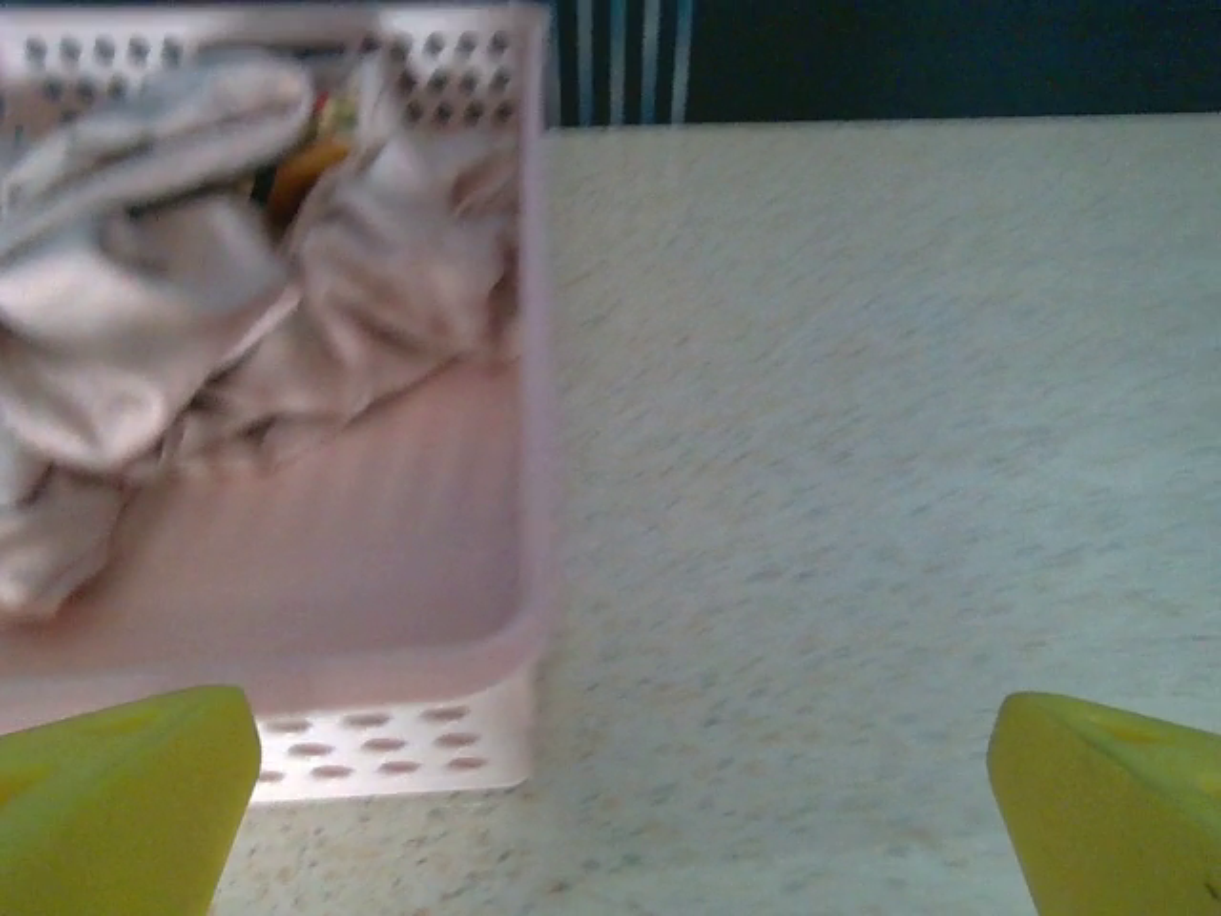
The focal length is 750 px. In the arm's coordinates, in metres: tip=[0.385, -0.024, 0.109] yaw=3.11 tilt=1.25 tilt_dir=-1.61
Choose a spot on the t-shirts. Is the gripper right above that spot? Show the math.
T-shirts: at (229, 313)
Where the gripper would land: below the image
Error right in the image ≈ -0.113 m
Error up in the image ≈ 0.137 m
Image right, in the arm's axes = (cos(yaw), sin(yaw)) = (cos(3.11), sin(3.11)) = (-1.000, 0.032)
Image up, in the arm's axes = (-sin(yaw), cos(yaw)) = (-0.032, -1.000)
Move = error right × image right + error up × image up = -0.113 × (-1.000, 0.032) + 0.137 × (-0.032, -1.000) = (0.109, -0.141) m
Goal = tip + move = (0.385, -0.024) + (0.109, -0.141) = (0.494, -0.165) m
Distance to move = √(0.109² + (-0.141)²) = 0.178 m
Lined up (within 0.02 m)? 0.178 ≥ 0.02, so no
